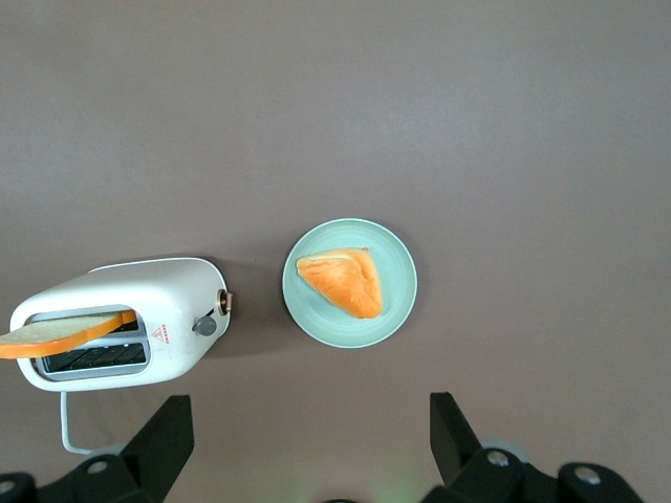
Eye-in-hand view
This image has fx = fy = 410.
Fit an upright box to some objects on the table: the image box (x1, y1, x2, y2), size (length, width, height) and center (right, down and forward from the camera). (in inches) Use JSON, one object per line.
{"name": "light green plate", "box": [282, 218, 417, 348], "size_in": [7.8, 7.6, 0.7], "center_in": [0.8, 2.0, 24.2]}

